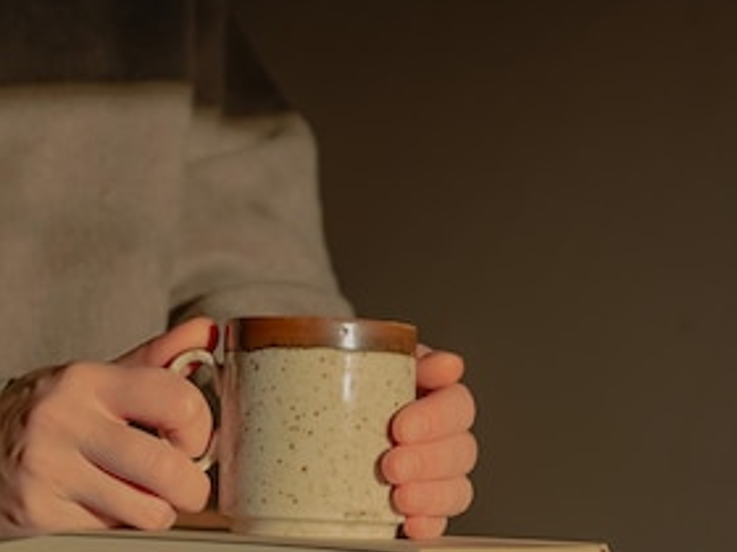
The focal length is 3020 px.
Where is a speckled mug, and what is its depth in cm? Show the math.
Pixel: (309, 421)
Opposite edges: (296, 534), (322, 319)
Apparent size = sqrt((322 - 296)^2 + (534 - 319)^2) = 217 px
Actual size: about 9.6 cm
Depth = focal length * actual size / apparent size = 3020 * 9.6 / 217 = 133.6 cm
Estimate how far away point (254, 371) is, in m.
1.34
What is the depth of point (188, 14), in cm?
177.3
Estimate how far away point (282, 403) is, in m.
1.33
